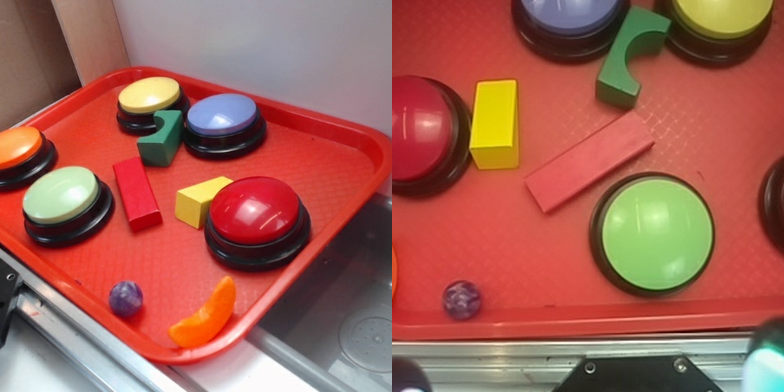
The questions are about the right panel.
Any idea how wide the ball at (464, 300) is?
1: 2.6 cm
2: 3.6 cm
1
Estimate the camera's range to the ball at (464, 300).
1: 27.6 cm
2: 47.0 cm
1
